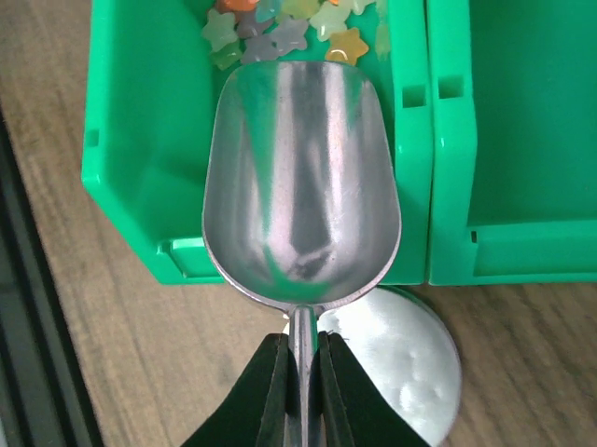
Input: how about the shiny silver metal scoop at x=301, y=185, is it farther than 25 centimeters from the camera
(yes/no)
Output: No.
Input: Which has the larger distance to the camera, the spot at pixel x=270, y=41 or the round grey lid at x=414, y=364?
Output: Farther: the spot at pixel x=270, y=41
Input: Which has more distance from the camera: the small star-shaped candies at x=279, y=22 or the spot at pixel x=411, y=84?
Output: Farther: the small star-shaped candies at x=279, y=22
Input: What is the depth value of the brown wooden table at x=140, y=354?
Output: The brown wooden table at x=140, y=354 sits about 20.7 centimeters away.
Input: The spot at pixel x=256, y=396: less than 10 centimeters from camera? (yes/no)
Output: Yes.
